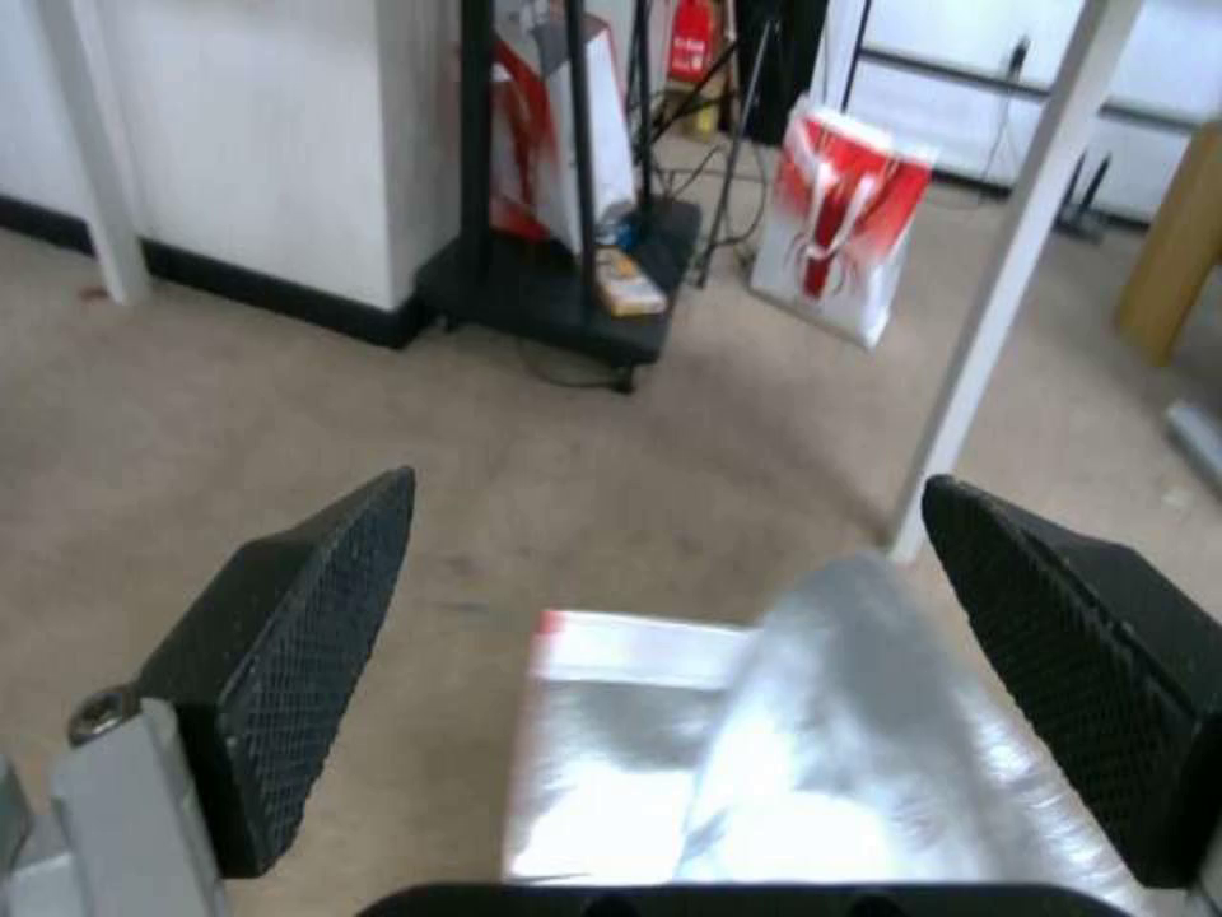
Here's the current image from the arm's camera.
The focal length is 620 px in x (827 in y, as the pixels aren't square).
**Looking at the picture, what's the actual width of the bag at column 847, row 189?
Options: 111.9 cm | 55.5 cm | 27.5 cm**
27.5 cm

